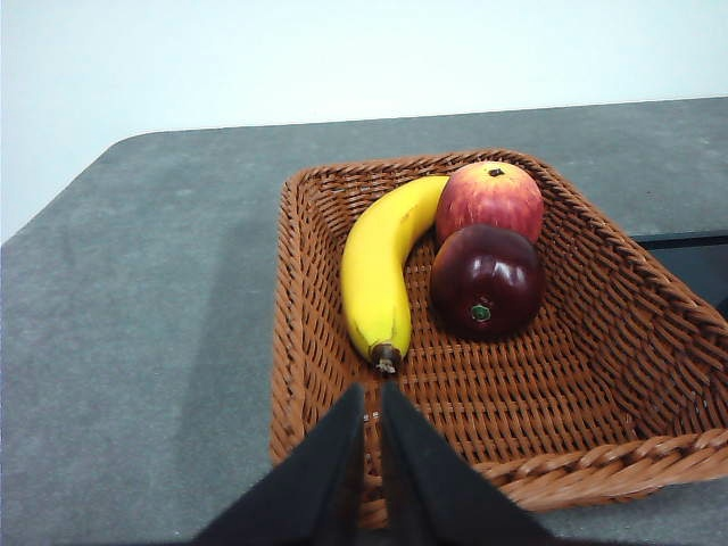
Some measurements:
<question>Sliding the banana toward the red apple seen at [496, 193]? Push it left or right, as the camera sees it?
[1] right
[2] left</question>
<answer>1</answer>
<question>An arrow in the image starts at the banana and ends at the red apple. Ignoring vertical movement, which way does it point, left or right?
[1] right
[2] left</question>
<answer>1</answer>
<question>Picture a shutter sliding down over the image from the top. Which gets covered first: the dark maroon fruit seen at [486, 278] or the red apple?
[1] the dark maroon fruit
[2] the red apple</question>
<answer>2</answer>
